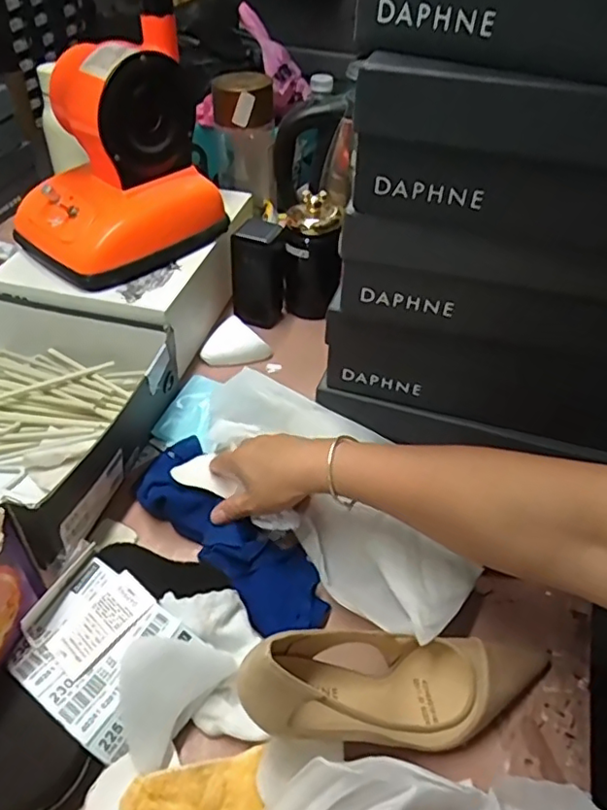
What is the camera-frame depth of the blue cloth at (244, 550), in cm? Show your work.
Opposite edges: (161, 453), (322, 628)
Actual size across the line of sight ≈ 21.9 cm
Size in pixels = √((322 − 161)² + (628 − 453)²) = 238 px
Focal length ≈ 610 px
Depth = focal length × actual size ÷ size in pixels = 610 × 21.9 ÷ 238 = 56.1 cm
